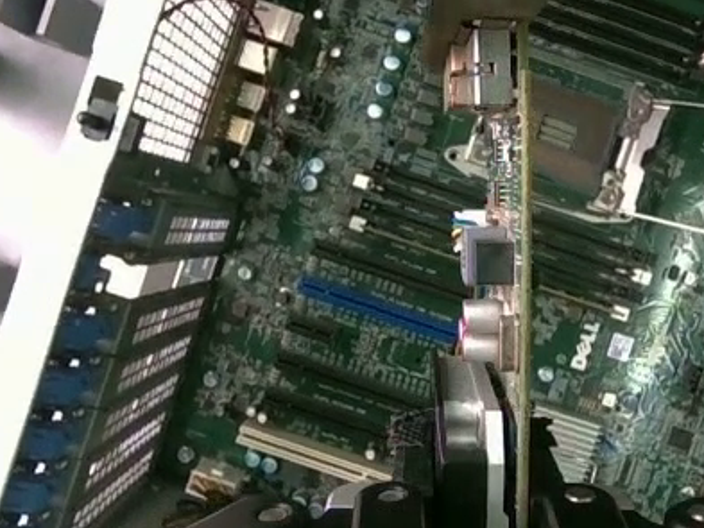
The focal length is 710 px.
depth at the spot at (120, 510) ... 343 mm.
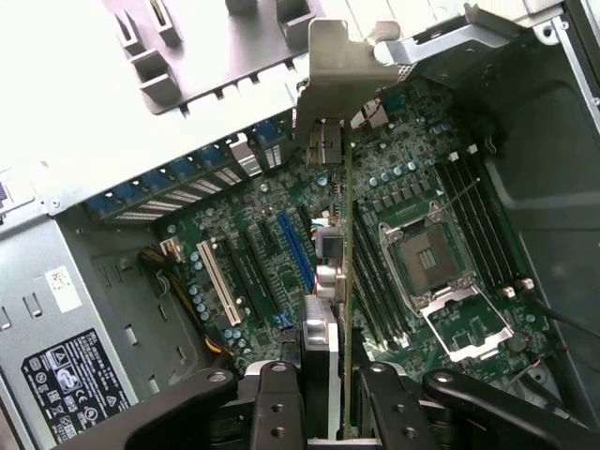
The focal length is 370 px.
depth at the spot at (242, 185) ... 365 mm.
